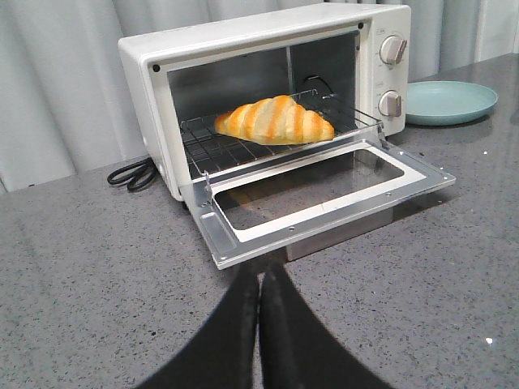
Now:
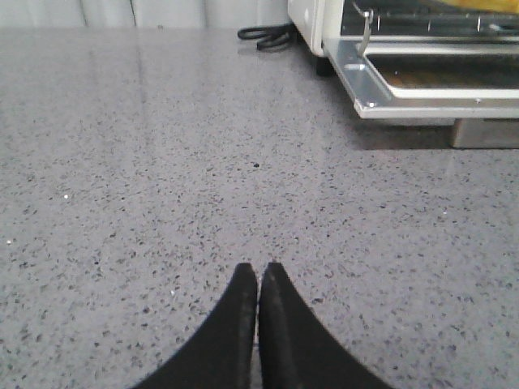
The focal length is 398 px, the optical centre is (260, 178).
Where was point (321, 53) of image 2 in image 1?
[181, 198]
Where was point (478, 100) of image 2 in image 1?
[292, 228]
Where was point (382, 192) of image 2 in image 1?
hidden
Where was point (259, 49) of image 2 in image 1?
[129, 190]
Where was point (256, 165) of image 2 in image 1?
[153, 333]
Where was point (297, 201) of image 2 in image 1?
hidden
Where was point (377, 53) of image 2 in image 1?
[222, 190]
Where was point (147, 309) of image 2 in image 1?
out of view
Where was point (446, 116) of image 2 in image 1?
[275, 248]
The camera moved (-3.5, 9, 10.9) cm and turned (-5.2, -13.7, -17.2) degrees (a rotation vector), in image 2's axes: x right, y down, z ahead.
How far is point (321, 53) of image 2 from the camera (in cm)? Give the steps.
Same point in image 1: (181, 198)
Lens distortion: small
With the camera's turn undone = (181, 198) rotated by (5.2, 13.7, 17.2) degrees = (279, 152)
Disparity in y = 152 - 53 = 99 px
Pixels from centre = 152 - 178 = -26 px
Depth = (focal length * move down - pixels from centre * move ahead) / disparity = (398 * 9 - (-26) * 10.9) / 99 = (3582 - (-283.4)) / 99 = 3865.4 / 99 = 39.0 cm
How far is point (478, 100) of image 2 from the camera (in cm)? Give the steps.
Same point in image 1: (292, 228)
Lens distortion: small
With the camera's turn undone = (292, 228) rotated by (5.2, 13.7, 17.2) degrees = (378, 215)
Disparity in y = 215 - 100 = 115 px
Pixels from centre = 215 - 178 = 37 px
Depth = (focal length * move down - pixels from centre * move ahead) / disparity = (398 * 9 - 37 * 10.9) / 115 = (3582 - 403.3) / 115 = 3178.7 / 115 = 27.6 cm
